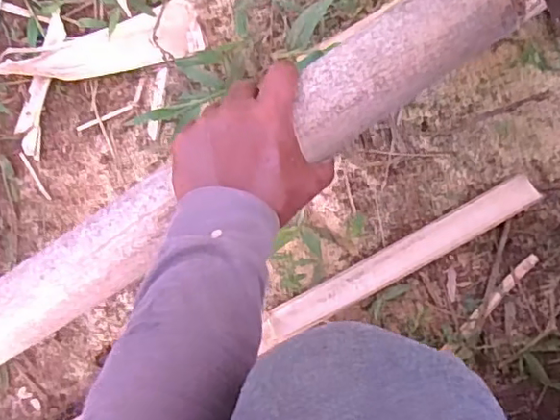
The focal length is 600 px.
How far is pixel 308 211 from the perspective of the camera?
60.6 centimetres

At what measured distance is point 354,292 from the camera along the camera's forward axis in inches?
22.69

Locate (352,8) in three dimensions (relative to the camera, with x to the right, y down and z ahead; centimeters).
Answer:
(7.3, -20.6, 61.6)

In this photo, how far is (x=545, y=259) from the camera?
568mm

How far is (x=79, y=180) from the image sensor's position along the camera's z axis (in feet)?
2.140

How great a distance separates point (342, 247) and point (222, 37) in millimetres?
258

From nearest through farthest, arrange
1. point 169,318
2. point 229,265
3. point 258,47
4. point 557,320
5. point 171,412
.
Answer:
1. point 171,412
2. point 169,318
3. point 229,265
4. point 557,320
5. point 258,47

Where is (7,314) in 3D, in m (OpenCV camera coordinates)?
(-0.226, 0.087, 0.486)

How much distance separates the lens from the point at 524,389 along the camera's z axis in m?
0.562

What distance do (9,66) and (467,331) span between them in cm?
54.8

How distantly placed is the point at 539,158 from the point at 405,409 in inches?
17.31

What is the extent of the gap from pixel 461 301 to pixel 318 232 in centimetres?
15.4

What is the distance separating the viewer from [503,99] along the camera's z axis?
23.45 inches

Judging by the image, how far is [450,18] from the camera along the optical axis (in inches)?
16.57

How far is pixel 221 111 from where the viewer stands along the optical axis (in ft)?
1.392

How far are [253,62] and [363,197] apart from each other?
0.593 ft

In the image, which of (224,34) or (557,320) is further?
(224,34)

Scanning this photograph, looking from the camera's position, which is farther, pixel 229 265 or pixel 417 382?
pixel 229 265

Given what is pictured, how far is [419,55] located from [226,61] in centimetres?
25.9

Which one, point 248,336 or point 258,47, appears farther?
point 258,47

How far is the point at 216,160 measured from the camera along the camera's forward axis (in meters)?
0.419

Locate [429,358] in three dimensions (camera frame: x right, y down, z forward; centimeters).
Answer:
(5.9, 5.9, 23.5)

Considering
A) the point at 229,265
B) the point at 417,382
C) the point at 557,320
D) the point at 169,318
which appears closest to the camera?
the point at 417,382
